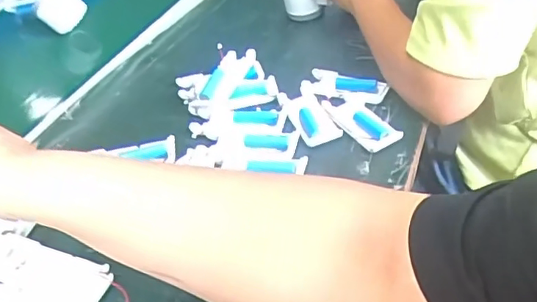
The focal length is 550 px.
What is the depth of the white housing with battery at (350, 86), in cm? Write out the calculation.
Endpoints: (302, 81), (387, 93)
Physical size ~ 10.3 cm
Size in the image = sqrt((387 - 302)**2 + (93 - 81)**2) = 86 px
Distance from the camera = focal length * physical size / size in the image = 550 * 10.3 / 86 = 65.9 cm
